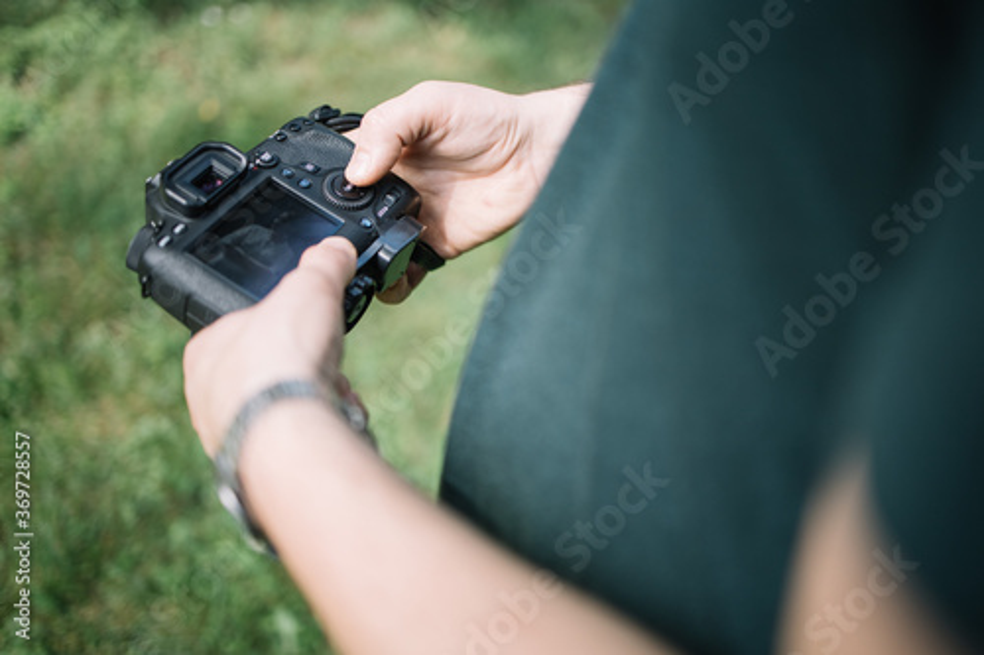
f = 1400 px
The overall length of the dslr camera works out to 13.3 centimetres.
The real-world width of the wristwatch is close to 5.3 centimetres.
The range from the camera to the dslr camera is 63.6 centimetres.
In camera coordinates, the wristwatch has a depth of 47.1 centimetres.
